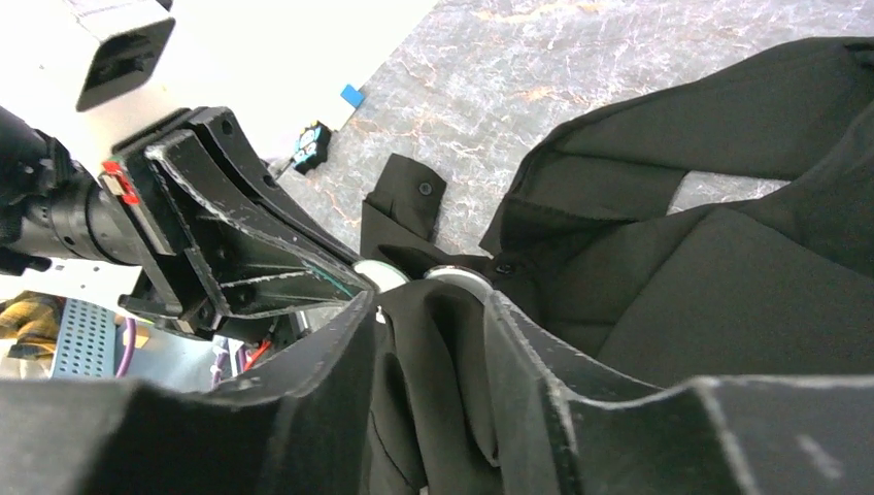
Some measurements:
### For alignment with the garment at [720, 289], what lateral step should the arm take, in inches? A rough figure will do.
6 in right or so.

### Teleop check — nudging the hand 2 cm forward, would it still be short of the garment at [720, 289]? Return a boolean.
true

